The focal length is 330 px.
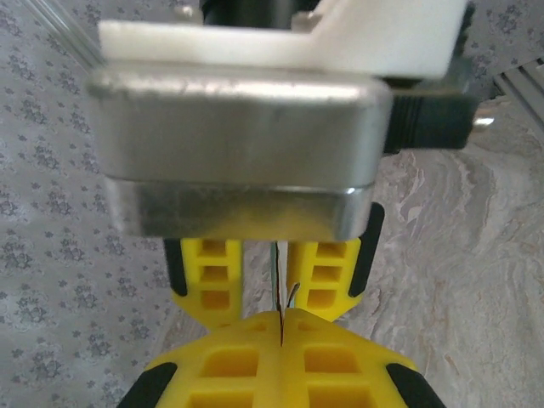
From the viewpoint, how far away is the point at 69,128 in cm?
65.9

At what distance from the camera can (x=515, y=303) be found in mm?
382

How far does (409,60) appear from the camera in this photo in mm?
43

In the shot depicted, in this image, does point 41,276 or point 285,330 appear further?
point 41,276

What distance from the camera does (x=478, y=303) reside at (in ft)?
1.320

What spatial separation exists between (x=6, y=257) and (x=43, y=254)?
5.2cm

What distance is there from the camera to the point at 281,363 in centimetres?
6.3

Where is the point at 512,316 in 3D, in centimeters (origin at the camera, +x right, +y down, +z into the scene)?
(26.9, 12.7, 37.4)

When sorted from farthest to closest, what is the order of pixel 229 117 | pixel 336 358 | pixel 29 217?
pixel 29 217
pixel 336 358
pixel 229 117

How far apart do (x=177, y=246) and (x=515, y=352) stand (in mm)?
402

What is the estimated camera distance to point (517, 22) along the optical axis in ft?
1.941

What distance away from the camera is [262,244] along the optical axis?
27.27 inches

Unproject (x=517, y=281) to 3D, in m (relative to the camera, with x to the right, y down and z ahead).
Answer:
(0.289, 0.093, 0.396)

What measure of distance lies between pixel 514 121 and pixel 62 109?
2.747 feet

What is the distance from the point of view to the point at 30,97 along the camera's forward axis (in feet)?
2.000

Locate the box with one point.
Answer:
(279, 297)

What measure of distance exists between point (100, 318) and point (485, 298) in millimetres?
614

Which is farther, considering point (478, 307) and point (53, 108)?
point (53, 108)
